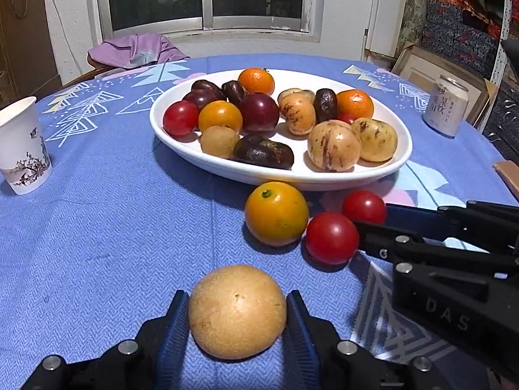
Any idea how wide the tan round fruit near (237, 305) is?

4.4 cm

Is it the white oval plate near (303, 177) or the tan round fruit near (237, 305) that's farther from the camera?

The white oval plate

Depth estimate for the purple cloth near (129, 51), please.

80.1 cm

